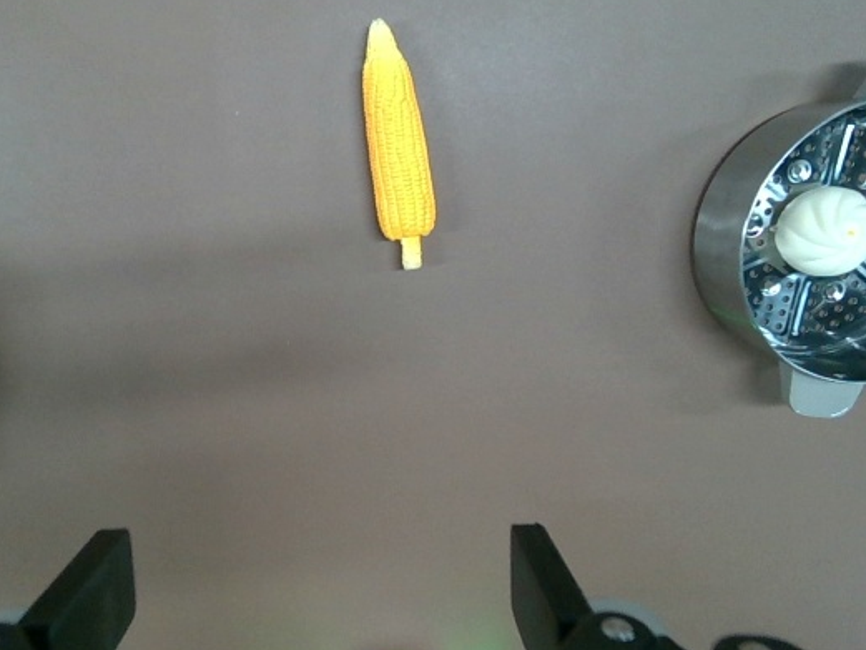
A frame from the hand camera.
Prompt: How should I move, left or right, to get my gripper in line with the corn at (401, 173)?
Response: Right.

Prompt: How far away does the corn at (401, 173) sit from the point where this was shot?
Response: Around 53.3 centimeters.

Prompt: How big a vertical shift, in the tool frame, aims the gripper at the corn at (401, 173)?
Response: Up: 12.1 centimeters.

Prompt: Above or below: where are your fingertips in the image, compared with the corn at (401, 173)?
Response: Below.

